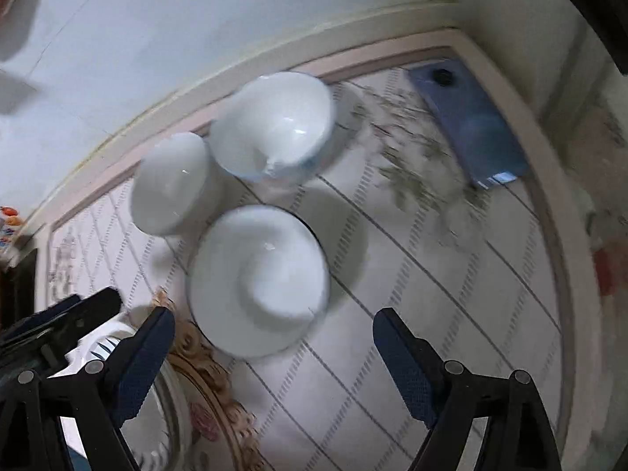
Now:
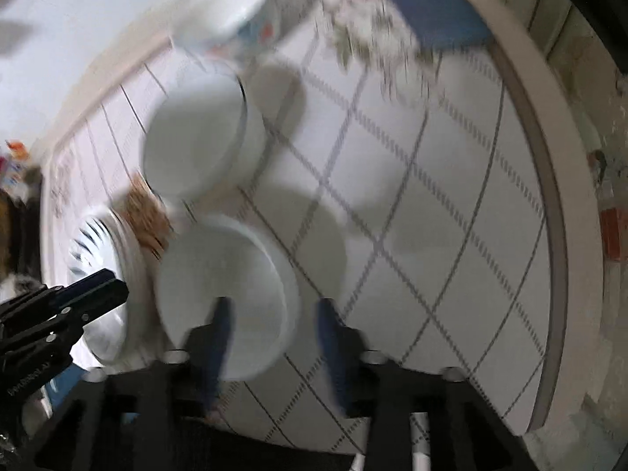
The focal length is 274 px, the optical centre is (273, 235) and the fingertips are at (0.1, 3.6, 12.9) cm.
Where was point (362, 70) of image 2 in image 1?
[417, 207]
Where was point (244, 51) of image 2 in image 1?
[301, 180]
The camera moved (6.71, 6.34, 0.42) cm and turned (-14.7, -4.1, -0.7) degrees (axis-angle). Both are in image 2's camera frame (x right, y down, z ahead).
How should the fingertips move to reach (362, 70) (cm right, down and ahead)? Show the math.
In image 1: (417, 207)
Lens distortion: significant, but it mostly cancels in the depth
Without the rotation = (417, 207) rotated by (14.7, 4.1, 0.7) degrees = (454, 132)
Disparity in x = 454 - 362 = 92 px
Pixels from centre = 454 - 273 = 181 px
Depth = (focal length × move right - pixels from centre × move ahead) / disparity = (274 × 6.71 - 181 × 0.42) / 92 = (1838.54 - 76.02) / 92 = 1762.52 / 92 = 19.2 cm
Right of the camera ≈ 7.5 cm
Down from the camera ≈ -14.0 cm
From the fingertips = (right, down, depth) - fingertips = (7.5, -14.0, 19.2) - (0.1, 3.6, 12.9) = (7.4, -17.6, 6.3) cm
Is that point where the fingertips would close? no
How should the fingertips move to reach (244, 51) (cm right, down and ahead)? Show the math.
In image 1: (301, 180)
Lens distortion: too large to triangulate
Estimated depth ≈ 20.7 cm
Right of the camera ≈ -2.7 cm
Down from the camera ≈ -16.8 cm
From the fingertips = (right, down, depth) - fingertips = (-2.7, -16.8, 20.7) - (0.1, 3.6, 12.9) = (-2.8, -20.4, 7.8) cm
Is that point where the fingertips would close? no
